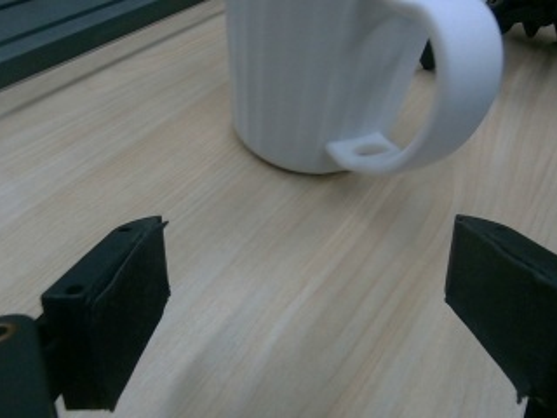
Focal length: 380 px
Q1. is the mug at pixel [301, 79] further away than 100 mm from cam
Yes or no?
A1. yes

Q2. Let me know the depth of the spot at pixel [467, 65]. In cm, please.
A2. 11.9 cm

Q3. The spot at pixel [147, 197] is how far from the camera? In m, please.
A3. 0.169 m

